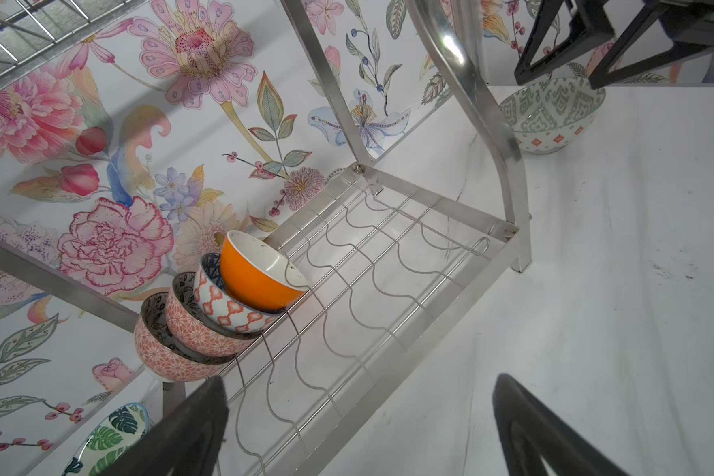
What side-to-side motion aligns the claw with the bowl at [265, 282]? 10.0 cm to the left to line up with the bowl at [265, 282].
What is the depth gap between the gripper fingertips and the bowl at [265, 282], along the approach direction only? Around 17.3 cm forward.
